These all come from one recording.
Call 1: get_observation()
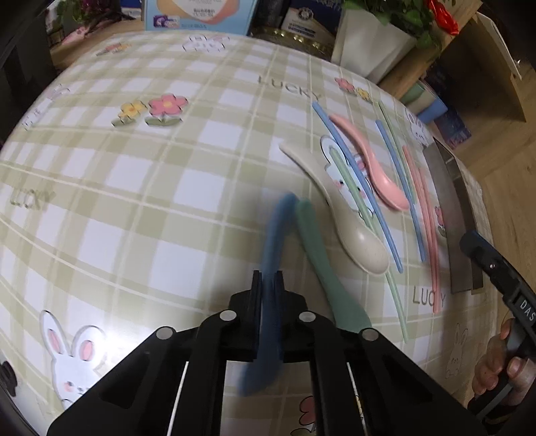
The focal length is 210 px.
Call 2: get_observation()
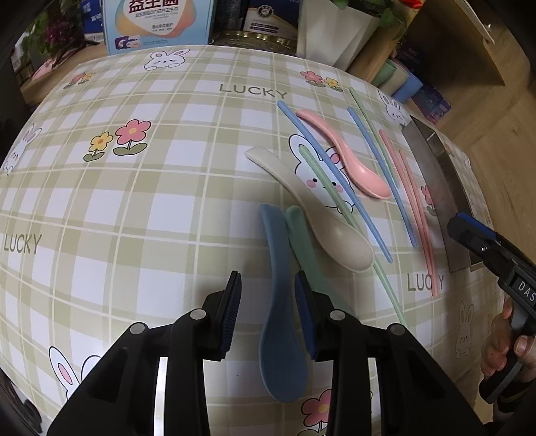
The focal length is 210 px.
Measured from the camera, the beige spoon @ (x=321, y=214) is 0.17 m away.
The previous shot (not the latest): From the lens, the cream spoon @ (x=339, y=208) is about 0.16 m away.
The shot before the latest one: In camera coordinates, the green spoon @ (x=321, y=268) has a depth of 0.15 m.
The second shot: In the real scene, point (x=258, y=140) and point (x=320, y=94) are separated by 0.17 m, point to point.
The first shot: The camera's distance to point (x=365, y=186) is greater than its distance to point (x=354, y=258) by 0.05 m.
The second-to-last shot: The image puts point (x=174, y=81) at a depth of 0.19 m.
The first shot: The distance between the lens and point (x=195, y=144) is 0.16 m.
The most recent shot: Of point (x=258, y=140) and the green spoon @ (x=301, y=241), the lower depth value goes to the green spoon @ (x=301, y=241).
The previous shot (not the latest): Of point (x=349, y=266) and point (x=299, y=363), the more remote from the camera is point (x=349, y=266).
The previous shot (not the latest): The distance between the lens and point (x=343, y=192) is 0.19 m.
